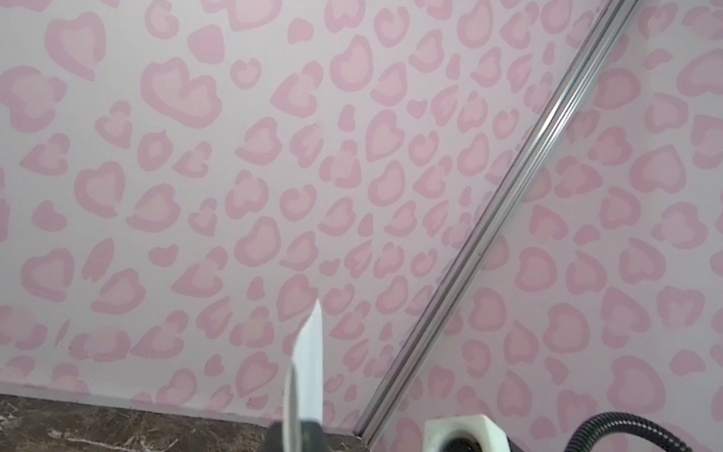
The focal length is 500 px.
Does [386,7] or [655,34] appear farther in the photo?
[655,34]

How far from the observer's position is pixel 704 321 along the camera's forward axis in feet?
2.475

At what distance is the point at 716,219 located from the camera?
0.772 m

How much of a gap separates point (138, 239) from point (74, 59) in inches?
8.47

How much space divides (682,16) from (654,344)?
0.491 m

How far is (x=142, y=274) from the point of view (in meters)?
0.614

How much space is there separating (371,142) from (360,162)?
0.105 ft

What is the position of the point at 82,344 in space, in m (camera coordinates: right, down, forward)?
(-0.350, 0.136, 0.604)

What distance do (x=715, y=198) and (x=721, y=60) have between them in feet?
0.671

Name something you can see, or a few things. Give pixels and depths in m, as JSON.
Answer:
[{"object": "letter", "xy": [308, 366], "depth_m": 0.111}]

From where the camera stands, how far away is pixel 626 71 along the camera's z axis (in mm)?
900

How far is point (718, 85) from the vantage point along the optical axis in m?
0.811

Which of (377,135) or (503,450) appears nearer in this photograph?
(503,450)

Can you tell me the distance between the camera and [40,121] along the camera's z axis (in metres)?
0.473

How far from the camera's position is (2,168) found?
1.540 ft

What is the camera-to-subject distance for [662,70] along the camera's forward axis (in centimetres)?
86.6

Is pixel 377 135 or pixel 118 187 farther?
pixel 377 135

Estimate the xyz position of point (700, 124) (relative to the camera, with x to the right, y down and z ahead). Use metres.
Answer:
(0.494, -0.148, 0.814)
